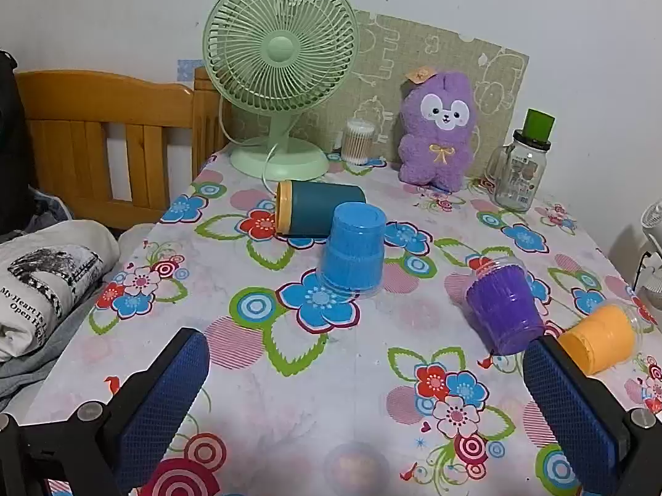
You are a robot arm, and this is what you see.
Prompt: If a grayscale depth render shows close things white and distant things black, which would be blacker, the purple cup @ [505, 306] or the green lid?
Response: the green lid

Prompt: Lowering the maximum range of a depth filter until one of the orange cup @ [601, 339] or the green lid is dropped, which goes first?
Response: the green lid

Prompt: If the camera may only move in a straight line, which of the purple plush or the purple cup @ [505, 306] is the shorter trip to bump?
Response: the purple cup

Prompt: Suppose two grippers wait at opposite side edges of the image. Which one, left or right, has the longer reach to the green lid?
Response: left

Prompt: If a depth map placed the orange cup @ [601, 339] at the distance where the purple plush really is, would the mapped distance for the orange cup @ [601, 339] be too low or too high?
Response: too high

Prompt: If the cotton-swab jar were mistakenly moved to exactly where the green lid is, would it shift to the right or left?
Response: right

